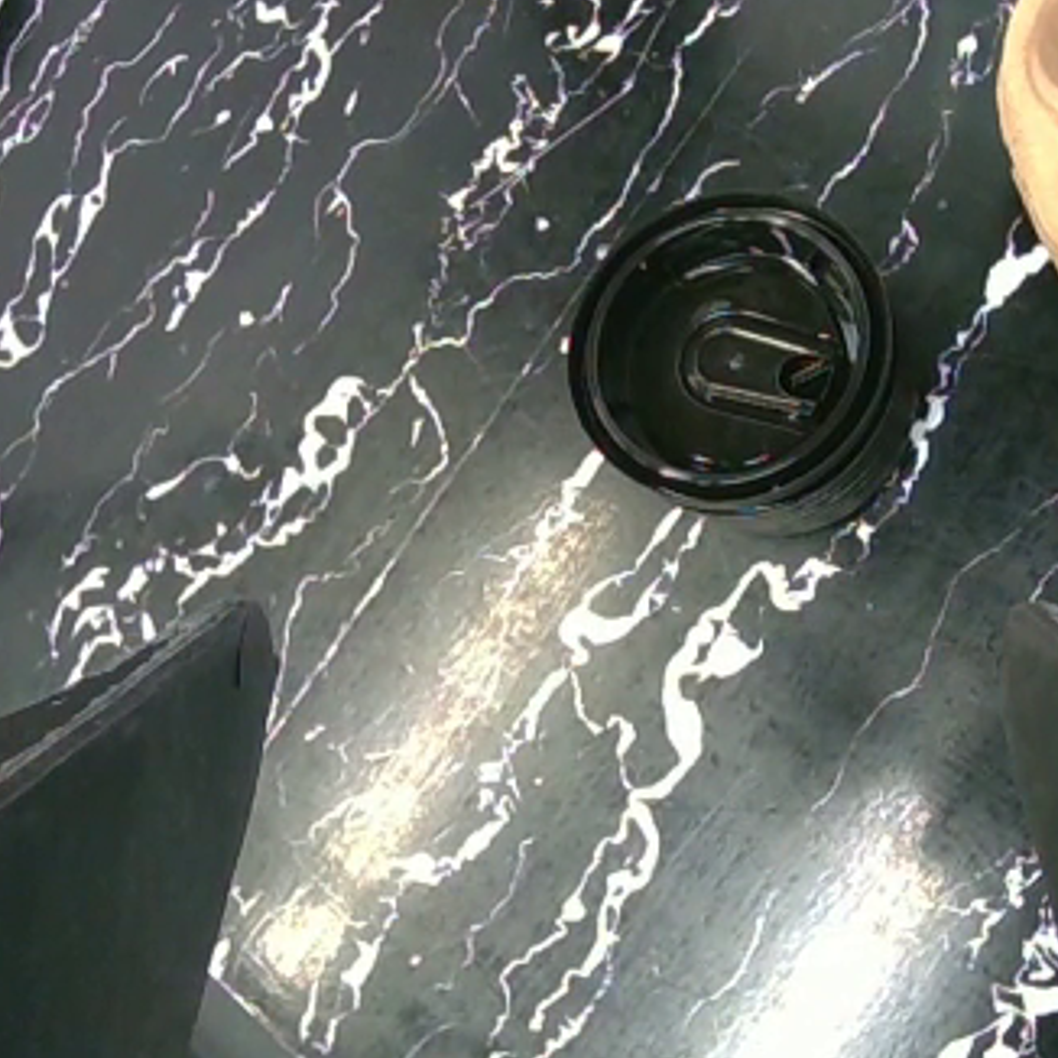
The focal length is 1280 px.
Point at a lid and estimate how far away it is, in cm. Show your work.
Position in the image: (731, 348)
Edges: (569, 350), (890, 350)
Size in the image = 890 − 569 = 321 px
Real size ≈ 8.9 cm
Depth = focal length × real size / size in the image = 1280 × 8.9 / 321 = 35.5 cm
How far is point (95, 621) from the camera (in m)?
0.492
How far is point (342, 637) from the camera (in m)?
0.461
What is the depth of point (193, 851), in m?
0.124
